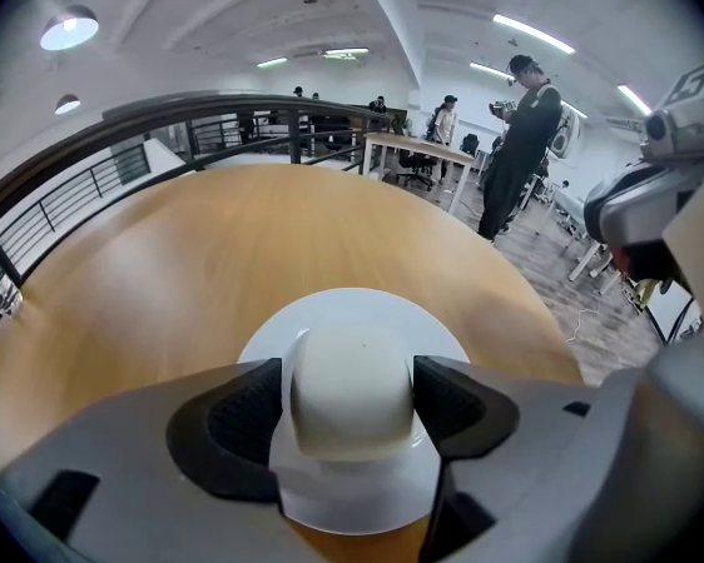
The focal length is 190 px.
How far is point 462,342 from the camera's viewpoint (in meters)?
0.131

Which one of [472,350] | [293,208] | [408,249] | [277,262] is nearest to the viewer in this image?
[472,350]

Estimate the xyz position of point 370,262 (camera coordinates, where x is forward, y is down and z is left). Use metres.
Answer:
(0.184, -0.019, -0.018)

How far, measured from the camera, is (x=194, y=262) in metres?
0.159

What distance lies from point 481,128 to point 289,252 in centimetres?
690.9

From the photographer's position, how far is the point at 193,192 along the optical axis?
0.288 metres

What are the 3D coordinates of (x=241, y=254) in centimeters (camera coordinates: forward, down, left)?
(17.3, -2.6, 11.2)

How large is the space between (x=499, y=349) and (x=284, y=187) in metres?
0.380

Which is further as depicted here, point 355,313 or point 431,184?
point 431,184

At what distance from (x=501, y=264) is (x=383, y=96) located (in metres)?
6.255

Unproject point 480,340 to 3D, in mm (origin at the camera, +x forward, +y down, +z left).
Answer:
(132, 49, -102)

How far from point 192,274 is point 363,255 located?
0.557ft

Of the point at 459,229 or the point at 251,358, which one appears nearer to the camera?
the point at 251,358

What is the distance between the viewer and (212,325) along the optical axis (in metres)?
0.118

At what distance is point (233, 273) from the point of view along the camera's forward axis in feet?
0.509

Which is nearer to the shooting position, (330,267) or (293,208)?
(330,267)

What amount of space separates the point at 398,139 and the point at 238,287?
185.3 cm

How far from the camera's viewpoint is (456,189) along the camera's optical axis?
150.3 centimetres

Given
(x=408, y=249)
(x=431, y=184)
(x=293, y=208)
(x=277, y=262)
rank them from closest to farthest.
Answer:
(x=277, y=262)
(x=408, y=249)
(x=293, y=208)
(x=431, y=184)

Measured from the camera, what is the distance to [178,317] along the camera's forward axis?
0.117 m

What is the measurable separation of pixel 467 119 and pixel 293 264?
6.750 meters

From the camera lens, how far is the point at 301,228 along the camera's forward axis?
0.215 metres

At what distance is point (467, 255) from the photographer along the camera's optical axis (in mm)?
214
